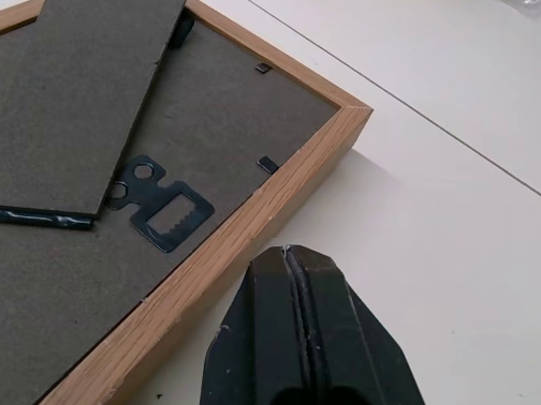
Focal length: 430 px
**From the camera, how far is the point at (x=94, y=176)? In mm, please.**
118

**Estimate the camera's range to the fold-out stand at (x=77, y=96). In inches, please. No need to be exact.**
5

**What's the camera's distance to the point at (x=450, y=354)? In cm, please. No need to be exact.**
14

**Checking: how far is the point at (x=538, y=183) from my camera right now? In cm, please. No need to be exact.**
21

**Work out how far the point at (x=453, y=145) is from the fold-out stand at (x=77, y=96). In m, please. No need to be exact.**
0.17

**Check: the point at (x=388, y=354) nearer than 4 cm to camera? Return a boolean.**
False

